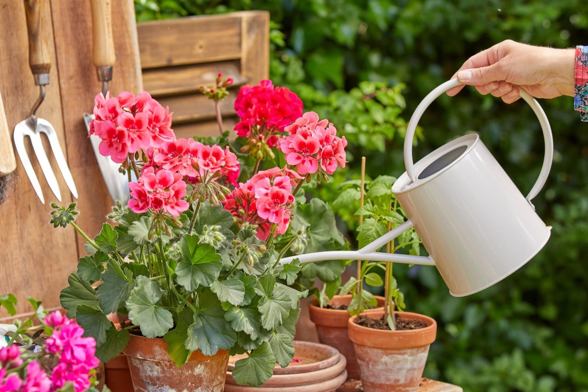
Operator: What's the biggest dimension of the white watering can, in centimetres? Digits only.
Robot: 32
